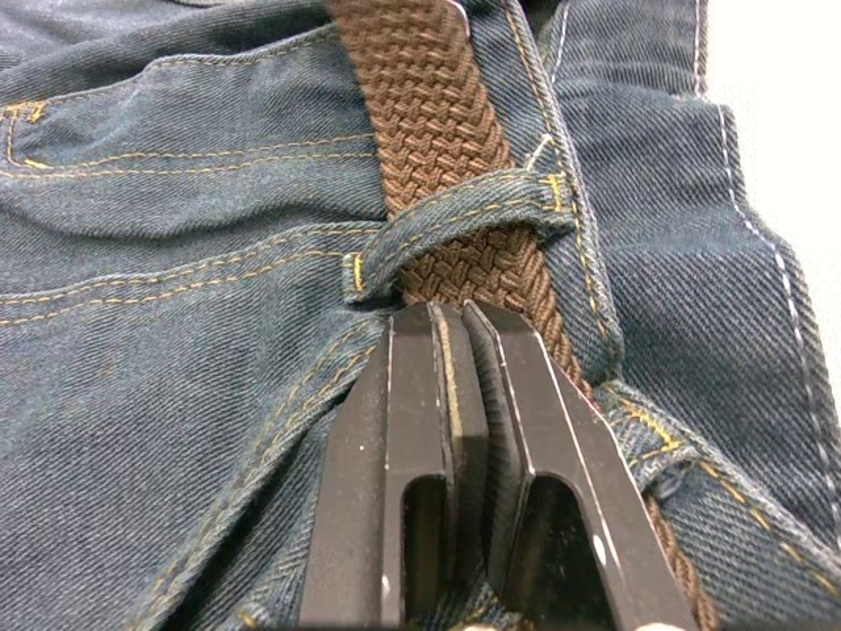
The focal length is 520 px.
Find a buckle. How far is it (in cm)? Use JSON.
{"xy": [471, 456], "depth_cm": 6.2}
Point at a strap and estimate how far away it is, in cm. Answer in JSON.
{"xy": [430, 111], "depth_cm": 11.4}
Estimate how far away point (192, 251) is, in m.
0.133
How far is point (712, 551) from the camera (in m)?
0.075
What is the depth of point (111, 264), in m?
0.137
